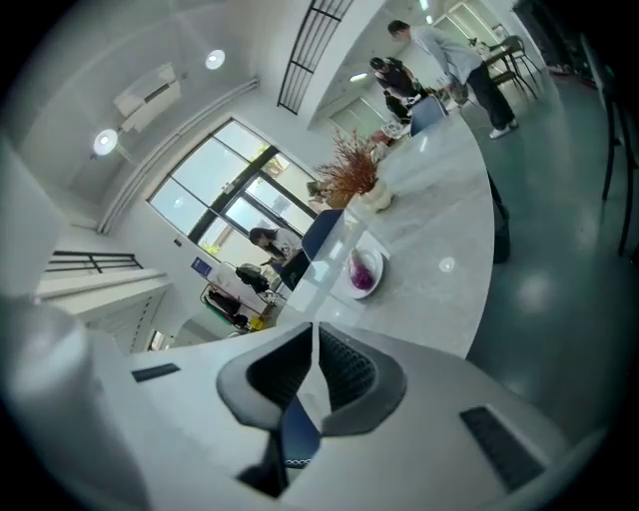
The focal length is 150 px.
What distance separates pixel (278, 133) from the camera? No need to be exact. 368 centimeters
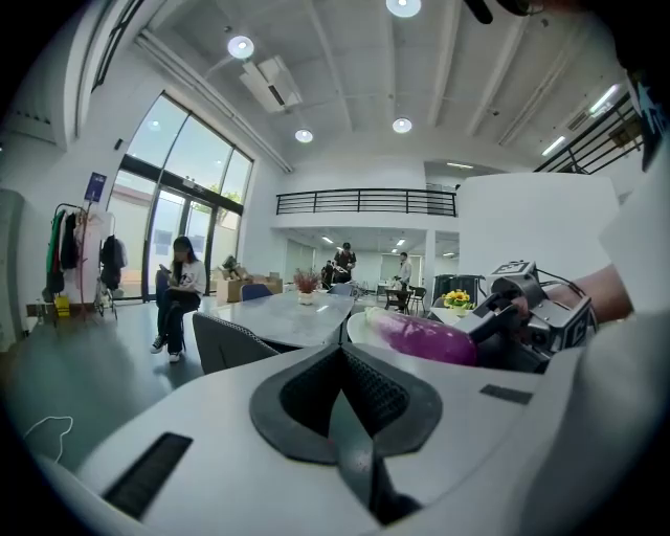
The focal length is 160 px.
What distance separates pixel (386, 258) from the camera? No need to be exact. 654 centimeters
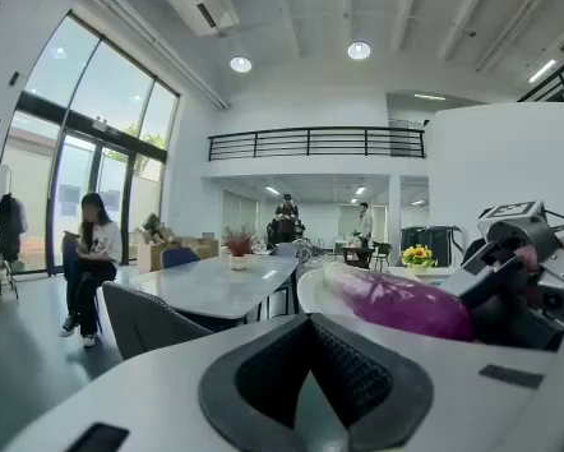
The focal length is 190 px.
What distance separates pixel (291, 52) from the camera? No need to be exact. 444 centimeters
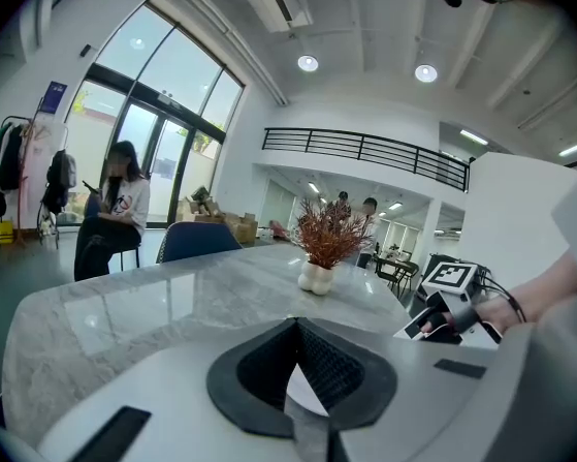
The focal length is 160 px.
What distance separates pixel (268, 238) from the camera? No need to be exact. 601 centimeters
